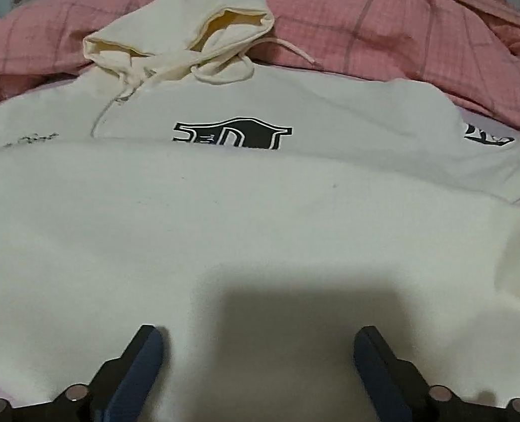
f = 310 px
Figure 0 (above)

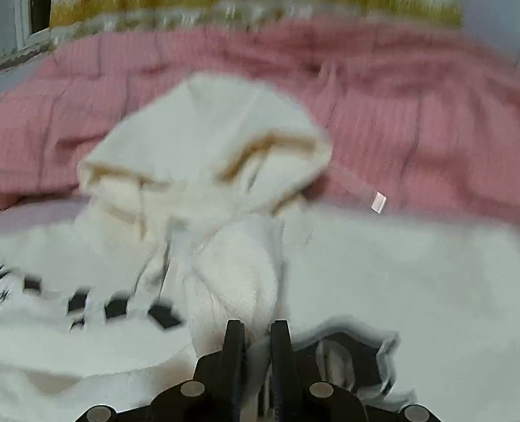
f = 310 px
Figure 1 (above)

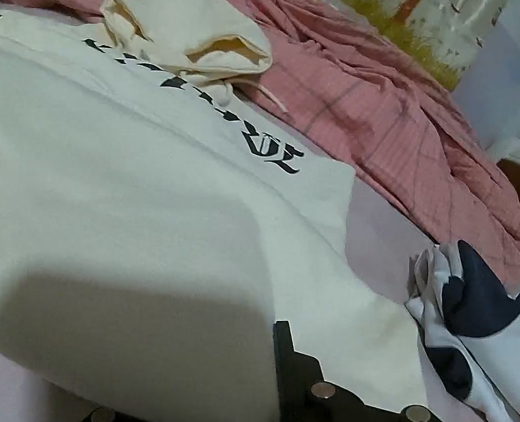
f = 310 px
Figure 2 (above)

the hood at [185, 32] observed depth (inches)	16.6
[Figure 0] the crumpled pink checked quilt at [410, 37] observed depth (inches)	13.8
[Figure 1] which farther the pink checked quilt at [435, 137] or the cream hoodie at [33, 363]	pink checked quilt
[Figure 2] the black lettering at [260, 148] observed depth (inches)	13.4
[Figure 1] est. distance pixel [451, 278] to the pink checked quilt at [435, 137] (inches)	7.3
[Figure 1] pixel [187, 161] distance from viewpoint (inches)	13.9
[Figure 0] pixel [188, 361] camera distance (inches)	3.9
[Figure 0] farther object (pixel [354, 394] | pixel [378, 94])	pixel [378, 94]
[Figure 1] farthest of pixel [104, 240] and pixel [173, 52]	pixel [173, 52]
